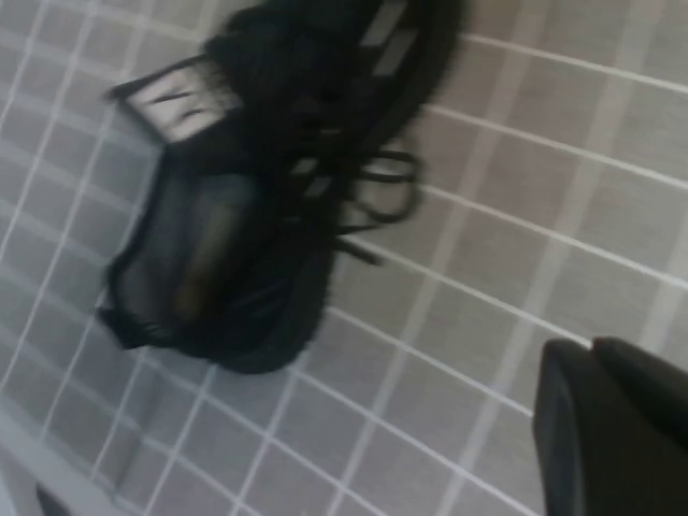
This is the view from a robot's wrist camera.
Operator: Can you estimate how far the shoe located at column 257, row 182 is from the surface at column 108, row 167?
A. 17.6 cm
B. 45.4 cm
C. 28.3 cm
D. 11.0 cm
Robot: A. 17.6 cm
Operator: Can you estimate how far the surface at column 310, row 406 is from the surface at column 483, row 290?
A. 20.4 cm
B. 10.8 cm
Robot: B. 10.8 cm
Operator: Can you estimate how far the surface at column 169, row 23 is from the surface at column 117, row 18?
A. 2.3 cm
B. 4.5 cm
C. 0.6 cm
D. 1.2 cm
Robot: B. 4.5 cm
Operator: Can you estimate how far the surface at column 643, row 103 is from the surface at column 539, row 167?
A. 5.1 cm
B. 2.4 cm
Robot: A. 5.1 cm
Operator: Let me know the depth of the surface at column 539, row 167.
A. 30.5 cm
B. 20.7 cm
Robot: A. 30.5 cm
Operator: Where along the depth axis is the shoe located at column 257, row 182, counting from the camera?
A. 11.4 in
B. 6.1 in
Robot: A. 11.4 in
